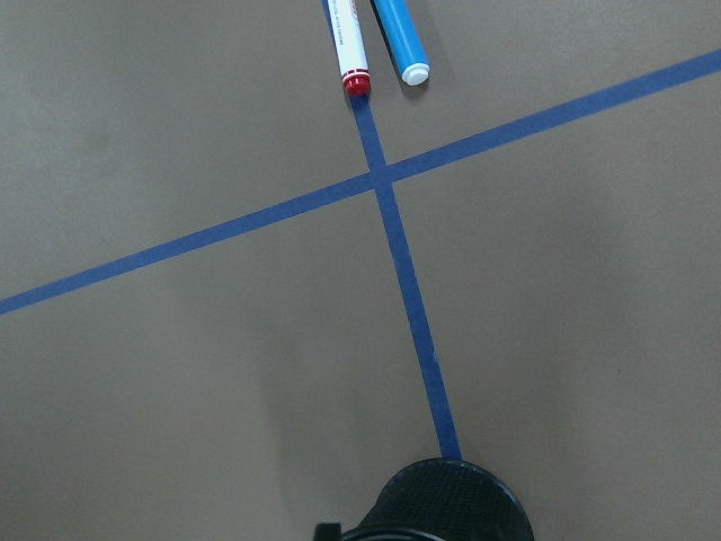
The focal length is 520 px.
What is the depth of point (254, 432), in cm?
30.1
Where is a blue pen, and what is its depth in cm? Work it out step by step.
Position in the image: (399, 28)
Edge pixels: (388, 45), (417, 34)
Size in the image = sqrt((417 - 388)^2 + (45 - 34)^2) = 31 px
True size: about 1.6 cm
Distance from the camera = focal length * true size / size in the image = 520 * 1.6 / 31 = 26.8 cm
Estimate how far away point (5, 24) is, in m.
0.384
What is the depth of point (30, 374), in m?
0.355
